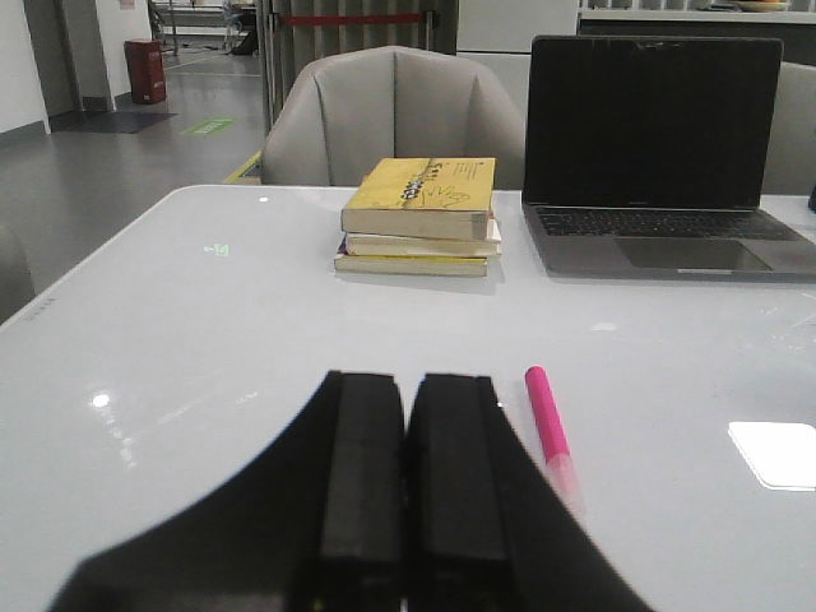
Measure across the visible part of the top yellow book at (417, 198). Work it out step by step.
Actual size ≈ 14.4 cm
Endpoints: (351, 198), (490, 198)
Size in the image = 490 - 351 = 139 px
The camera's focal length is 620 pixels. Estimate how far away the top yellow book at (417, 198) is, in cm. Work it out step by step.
Depth = focal length × actual size / size in the image = 620 × 14.4 / 139 = 64.2 cm
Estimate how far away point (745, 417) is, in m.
0.42
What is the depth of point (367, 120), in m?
1.15
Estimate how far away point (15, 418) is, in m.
0.41
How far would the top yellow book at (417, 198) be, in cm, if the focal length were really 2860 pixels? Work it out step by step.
Depth = focal length × actual size / size in the image = 2860 × 14.4 / 139 = 296.3 cm
